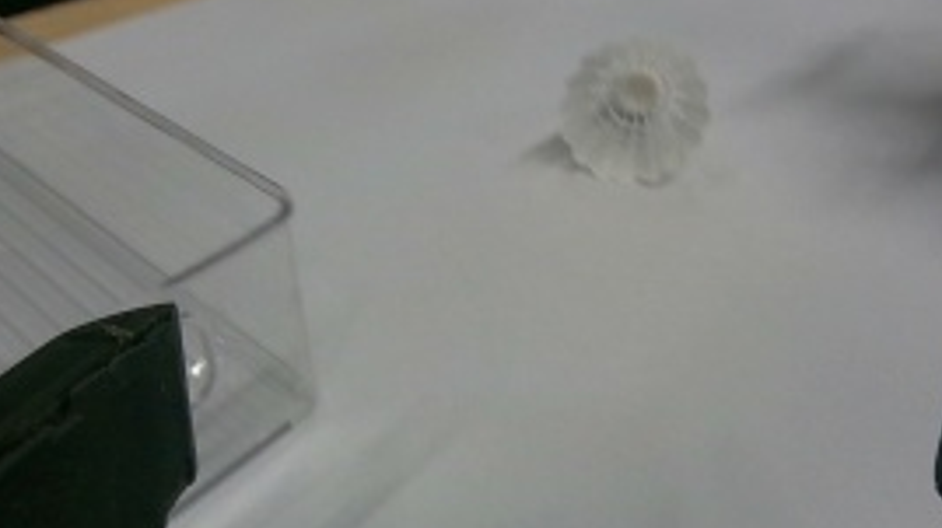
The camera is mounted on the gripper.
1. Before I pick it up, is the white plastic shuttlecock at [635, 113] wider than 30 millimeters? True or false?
True
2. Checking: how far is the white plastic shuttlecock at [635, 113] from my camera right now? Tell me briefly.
The white plastic shuttlecock at [635, 113] appears at a camera distance of 340 millimeters.
